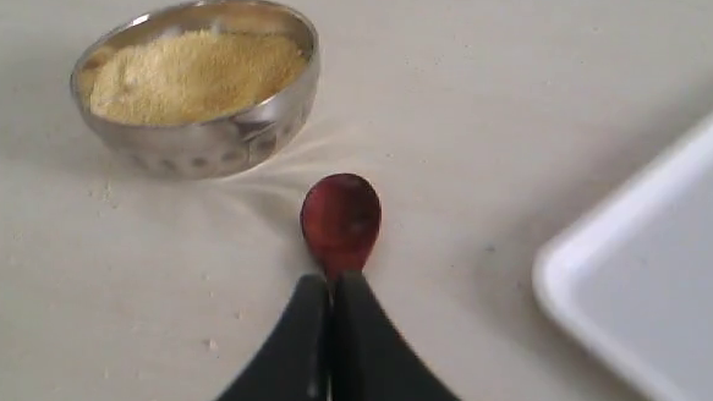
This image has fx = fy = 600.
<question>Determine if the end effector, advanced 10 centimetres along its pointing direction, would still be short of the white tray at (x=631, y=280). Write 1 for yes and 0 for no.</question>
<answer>1</answer>
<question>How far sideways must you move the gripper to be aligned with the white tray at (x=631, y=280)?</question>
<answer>13.9 centimetres right</answer>
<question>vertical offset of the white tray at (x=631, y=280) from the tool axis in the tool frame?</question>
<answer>8.0 centimetres down</answer>
